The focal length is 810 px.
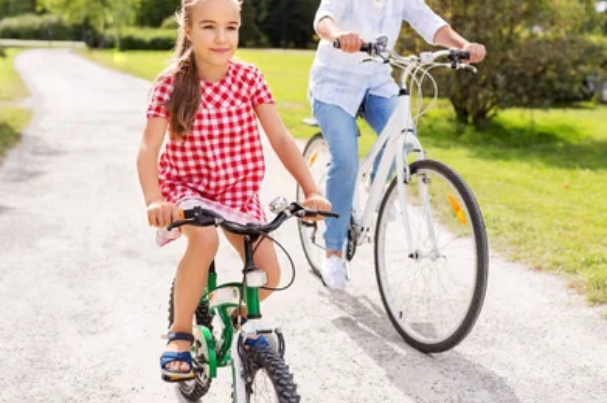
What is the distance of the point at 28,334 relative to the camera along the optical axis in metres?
4.30

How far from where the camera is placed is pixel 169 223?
2.52 meters

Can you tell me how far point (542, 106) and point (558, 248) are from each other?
6493mm

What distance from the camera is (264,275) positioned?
2.74 metres

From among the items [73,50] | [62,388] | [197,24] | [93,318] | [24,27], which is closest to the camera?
[197,24]

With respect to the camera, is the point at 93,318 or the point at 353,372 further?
the point at 93,318

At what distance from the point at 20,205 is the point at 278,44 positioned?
56217 millimetres

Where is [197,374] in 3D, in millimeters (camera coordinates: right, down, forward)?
(-415, 681, 3190)

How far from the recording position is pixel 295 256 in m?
5.75

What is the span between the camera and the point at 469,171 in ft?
30.5

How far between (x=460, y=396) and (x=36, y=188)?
5733mm

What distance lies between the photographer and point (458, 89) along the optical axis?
12387 millimetres

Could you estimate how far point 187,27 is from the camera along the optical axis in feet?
9.65

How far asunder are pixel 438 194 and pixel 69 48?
52.3 meters

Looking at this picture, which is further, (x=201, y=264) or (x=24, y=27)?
(x=24, y=27)

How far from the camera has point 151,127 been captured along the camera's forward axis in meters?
2.86

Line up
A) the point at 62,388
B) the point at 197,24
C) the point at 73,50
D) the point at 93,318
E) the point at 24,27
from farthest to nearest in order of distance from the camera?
1. the point at 24,27
2. the point at 73,50
3. the point at 93,318
4. the point at 62,388
5. the point at 197,24

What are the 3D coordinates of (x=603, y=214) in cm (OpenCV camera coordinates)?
(262, 11, 731)

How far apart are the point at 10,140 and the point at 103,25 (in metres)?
44.1

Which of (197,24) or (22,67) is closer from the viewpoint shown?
(197,24)

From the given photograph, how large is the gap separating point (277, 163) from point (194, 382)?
20.2 ft

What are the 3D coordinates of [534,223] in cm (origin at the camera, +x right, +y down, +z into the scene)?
(185, 18, 667)

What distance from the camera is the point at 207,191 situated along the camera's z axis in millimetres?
3030
